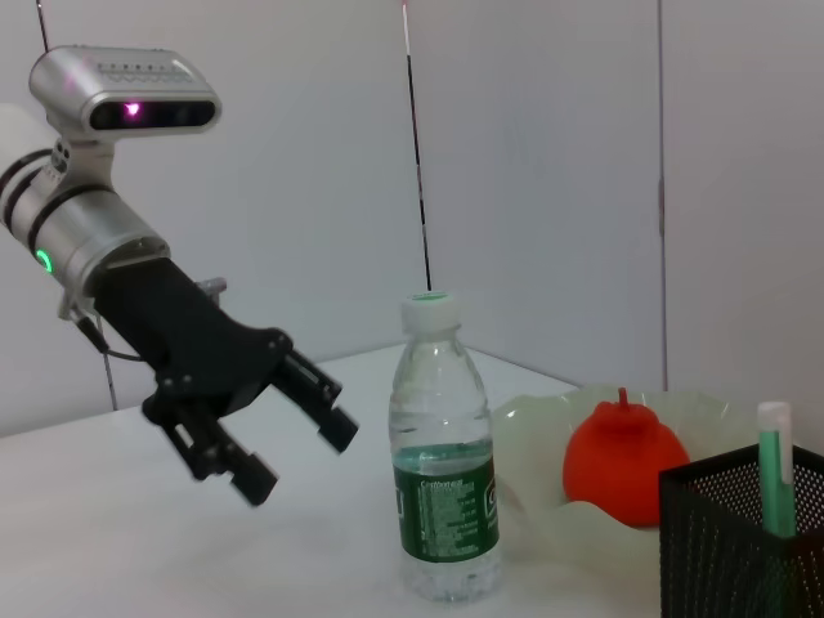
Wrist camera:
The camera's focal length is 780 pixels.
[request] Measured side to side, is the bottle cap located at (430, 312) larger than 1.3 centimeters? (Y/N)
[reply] Y
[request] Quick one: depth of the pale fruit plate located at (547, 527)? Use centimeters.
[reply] approximately 46 centimeters
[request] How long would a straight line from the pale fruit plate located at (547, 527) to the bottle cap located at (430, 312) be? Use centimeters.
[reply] approximately 15 centimeters
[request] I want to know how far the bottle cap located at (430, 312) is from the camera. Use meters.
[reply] approximately 0.42 meters
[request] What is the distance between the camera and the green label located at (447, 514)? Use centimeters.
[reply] approximately 43 centimeters
